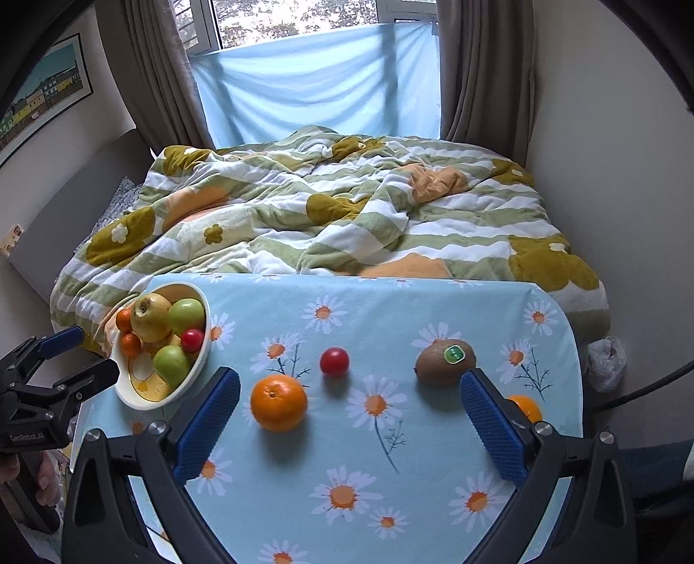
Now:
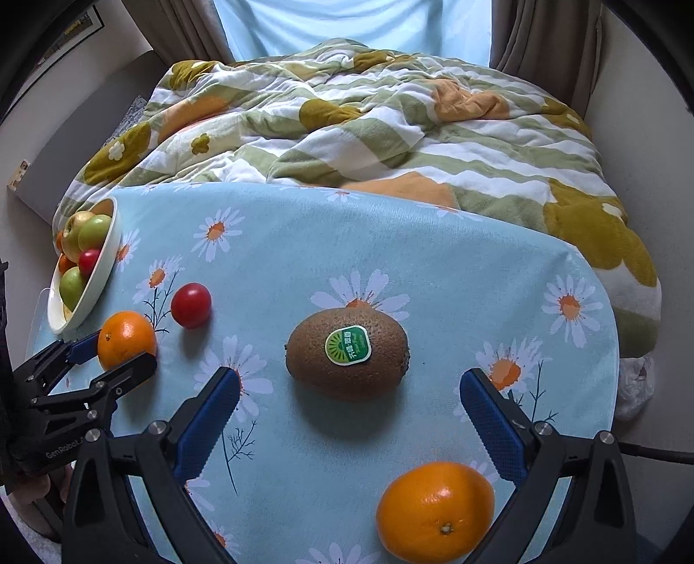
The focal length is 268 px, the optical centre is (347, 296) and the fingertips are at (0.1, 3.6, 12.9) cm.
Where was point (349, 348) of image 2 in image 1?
[455, 355]
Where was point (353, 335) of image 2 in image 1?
[455, 349]
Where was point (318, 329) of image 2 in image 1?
[435, 352]
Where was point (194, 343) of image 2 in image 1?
[339, 388]
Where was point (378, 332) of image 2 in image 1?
[463, 346]
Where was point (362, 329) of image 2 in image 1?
[456, 346]
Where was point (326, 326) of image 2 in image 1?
[438, 350]
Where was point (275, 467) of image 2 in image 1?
[421, 443]
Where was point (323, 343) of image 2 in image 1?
[443, 357]
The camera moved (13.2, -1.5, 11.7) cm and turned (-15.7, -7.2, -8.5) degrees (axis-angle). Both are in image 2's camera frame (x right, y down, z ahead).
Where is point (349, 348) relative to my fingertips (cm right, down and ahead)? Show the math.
Same point in image 1: (455, 355)
Lens distortion: too large to triangulate
Depth by eye ~ 12.1 cm
Right of the camera = (x - centre x) * depth / focal length = (349 - 347) * 12.1 / 268 = 0.1 cm
Down from the camera = (y - centre y) * depth / focal length = (348 - 296) * 12.1 / 268 = 2.3 cm
Offset = (right, down, depth) - fingertips = (0.1, 2.3, 12.1) - (0.1, 3.6, 12.9) = (0.0, -1.3, -0.8) cm
Between the fingers? maybe
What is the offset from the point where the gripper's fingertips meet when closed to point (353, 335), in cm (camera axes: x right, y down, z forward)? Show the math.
Same point in image 1: (455, 349)
Lens distortion: too large to triangulate
Depth by eye ~ 12.4 cm
Right of the camera = (x - centre x) * depth / focal length = (353 - 347) * 12.4 / 268 = 0.3 cm
Down from the camera = (y - centre y) * depth / focal length = (335 - 296) * 12.4 / 268 = 1.8 cm
Offset = (right, down, depth) - fingertips = (0.3, 1.8, 12.4) - (0.1, 3.6, 12.9) = (0.2, -1.8, -0.5) cm
Between the fingers? no
